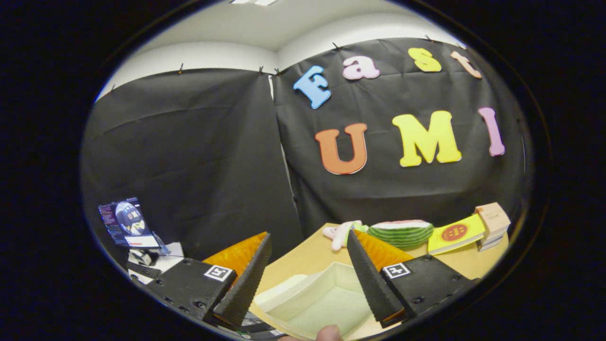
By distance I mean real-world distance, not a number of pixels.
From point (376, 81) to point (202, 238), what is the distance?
158.7 cm

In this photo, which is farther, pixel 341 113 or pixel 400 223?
pixel 341 113

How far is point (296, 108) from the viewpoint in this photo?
1.121m

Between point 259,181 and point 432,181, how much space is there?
105.9 cm

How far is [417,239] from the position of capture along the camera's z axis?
45.6cm

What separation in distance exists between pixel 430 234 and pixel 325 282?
1.620ft

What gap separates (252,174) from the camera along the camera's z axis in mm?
997

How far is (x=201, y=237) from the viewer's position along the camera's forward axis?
75.4 cm

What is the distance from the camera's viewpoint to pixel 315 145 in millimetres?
1073

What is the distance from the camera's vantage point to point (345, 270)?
0.337 metres

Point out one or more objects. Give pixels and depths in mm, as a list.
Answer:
- tabletop (307, 258): 621 mm

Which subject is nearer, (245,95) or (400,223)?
(400,223)

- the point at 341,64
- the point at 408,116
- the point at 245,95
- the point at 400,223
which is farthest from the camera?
the point at 245,95

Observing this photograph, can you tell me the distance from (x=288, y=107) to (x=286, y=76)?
15.86 inches

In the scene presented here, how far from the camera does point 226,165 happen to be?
918mm

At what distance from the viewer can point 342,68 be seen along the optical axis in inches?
32.84

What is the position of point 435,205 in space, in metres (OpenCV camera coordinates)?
(0.687, 0.178, 0.611)

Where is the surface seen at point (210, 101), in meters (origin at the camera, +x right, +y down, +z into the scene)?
(-0.701, -0.624, 0.834)
